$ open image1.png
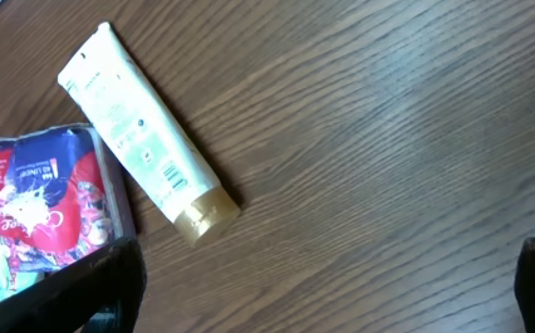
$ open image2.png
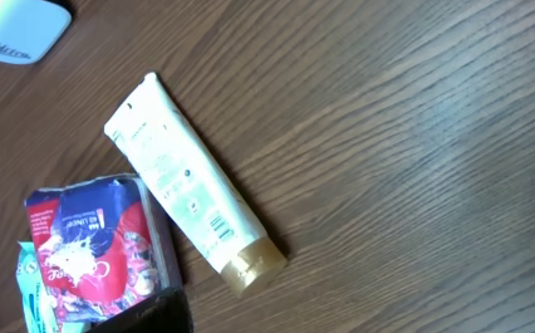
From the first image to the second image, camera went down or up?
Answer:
up
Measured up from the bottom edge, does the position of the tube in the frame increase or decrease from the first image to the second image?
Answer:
decrease
